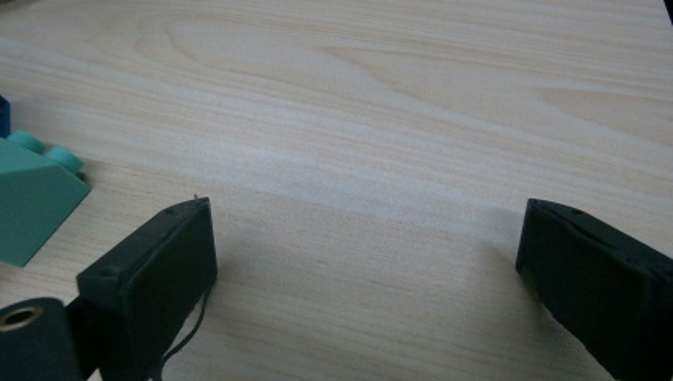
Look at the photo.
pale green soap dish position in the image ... No pale green soap dish in view
estimated 3D distance, the point at column 107, row 30 to the teal block located at column 32, row 199 (cm) ... 9
viewer distance to the point at column 400, row 345 (cm) ... 9
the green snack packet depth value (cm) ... Not in view
